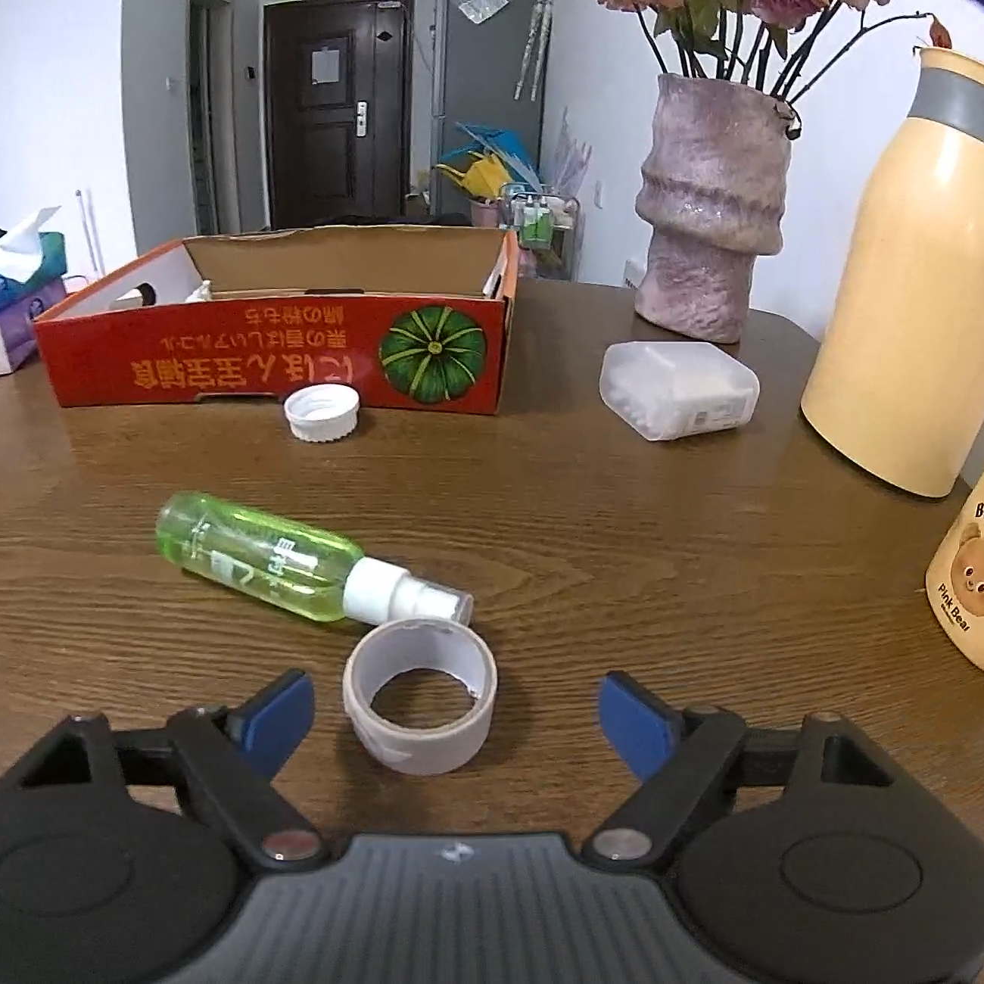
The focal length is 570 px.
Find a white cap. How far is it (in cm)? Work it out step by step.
Location: (322, 413)
Opposite edges: (285, 418), (359, 409)
Size in the image = sqrt((359 - 285)**2 + (418 - 409)**2) = 75 px
Physical size ~ 4.1 cm
Depth = focal length * physical size / size in the image = 570 * 4.1 / 75 = 31.2 cm
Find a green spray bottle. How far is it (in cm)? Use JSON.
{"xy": [276, 565], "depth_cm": 19.6}
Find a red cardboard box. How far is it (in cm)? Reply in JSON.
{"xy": [276, 353], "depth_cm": 30.7}
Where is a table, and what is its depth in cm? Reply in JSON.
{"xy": [609, 546], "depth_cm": 25.0}
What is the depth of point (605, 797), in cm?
16.3
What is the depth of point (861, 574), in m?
0.24
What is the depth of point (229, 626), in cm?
20.7
